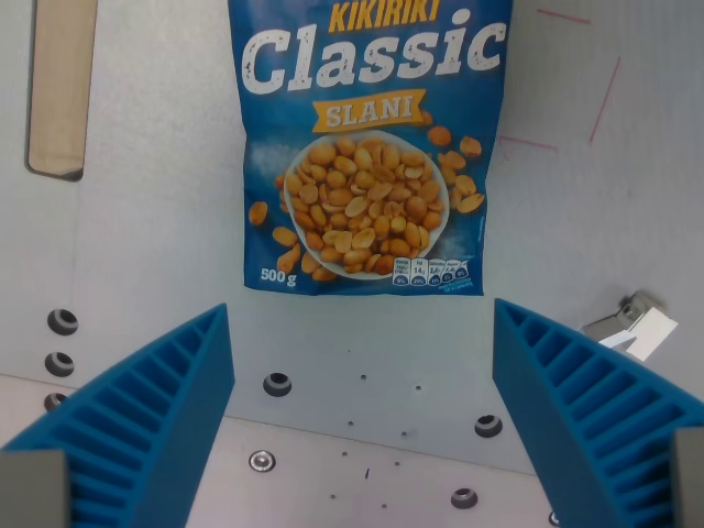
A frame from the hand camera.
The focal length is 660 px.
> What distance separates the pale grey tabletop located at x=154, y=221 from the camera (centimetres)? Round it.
Roughly 38 centimetres
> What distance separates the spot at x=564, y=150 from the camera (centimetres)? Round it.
Roughly 37 centimetres
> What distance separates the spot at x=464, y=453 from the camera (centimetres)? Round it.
Roughly 45 centimetres
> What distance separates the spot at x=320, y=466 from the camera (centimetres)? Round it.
Roughly 45 centimetres
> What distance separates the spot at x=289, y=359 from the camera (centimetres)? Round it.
Roughly 42 centimetres
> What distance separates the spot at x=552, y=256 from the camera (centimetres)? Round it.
Roughly 39 centimetres
